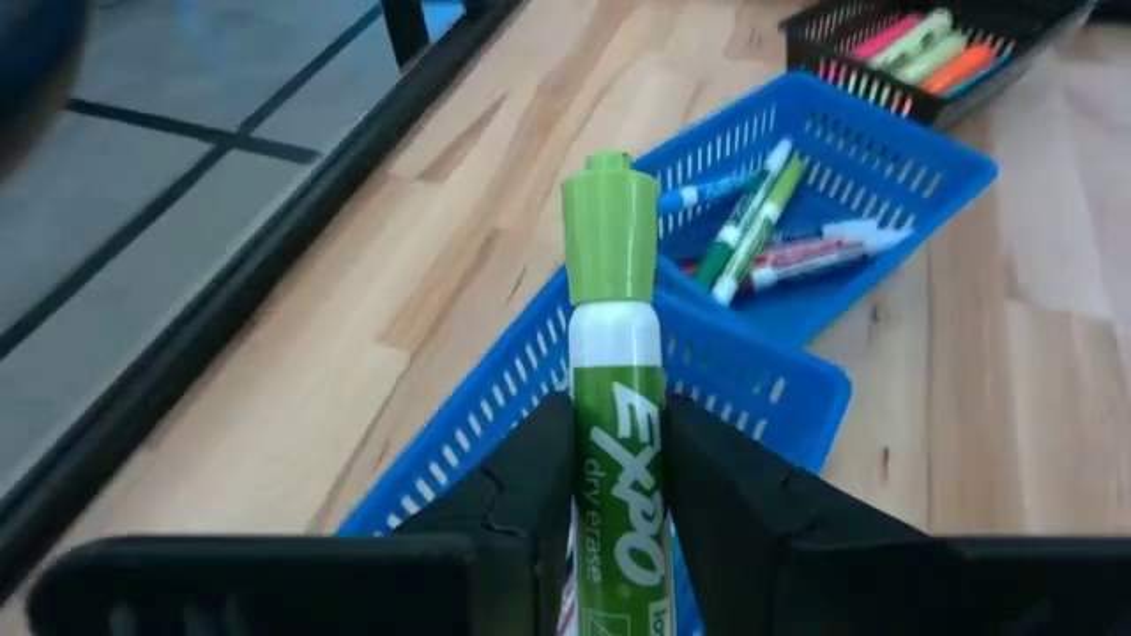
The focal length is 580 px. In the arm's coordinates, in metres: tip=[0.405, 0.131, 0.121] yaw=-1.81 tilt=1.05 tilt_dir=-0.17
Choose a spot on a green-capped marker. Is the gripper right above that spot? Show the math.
Green-capped marker: at (610, 355)
Where the gripper would land: (622, 423)
Offset right in the picture ~ 0.000 m
Offset up in the picture ~ 0.001 m
Picture right, in the arm's axes = (cos(yaw), sin(yaw)) = (cos(-1.81), sin(-1.81)) = (-0.237, -0.972)
Picture up, in the arm's axes = (-sin(yaw), cos(yaw)) = (0.972, -0.237)
Move = offset right * picture right + offset up * picture up = 0.000 * (-0.237, -0.972) + 0.001 * (0.972, -0.237) = (0.001, 0.000) m
Goal = tip + move = (0.405, 0.131) + (0.001, 0.000) = (0.406, 0.131) m
Length of the move = sqrt(0.001**2 + 0.000**2) = 0.001 m
Lined up (within 0.02 m)? 0.001 < 0.02, so yes
